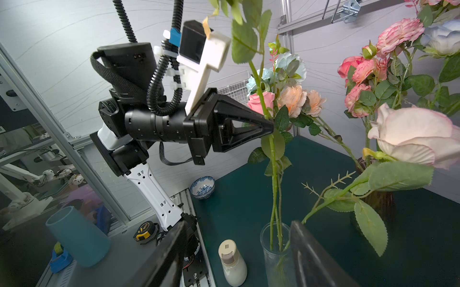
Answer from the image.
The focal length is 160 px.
Does aligning the hand with the bright green stem located at (273, 166) involve moving right? Return a boolean. True
How far ahead of the fingertips is the bright green stem located at (273, 166), measured along the gripper's pointing direction in meters? Round it. 0.18 meters.
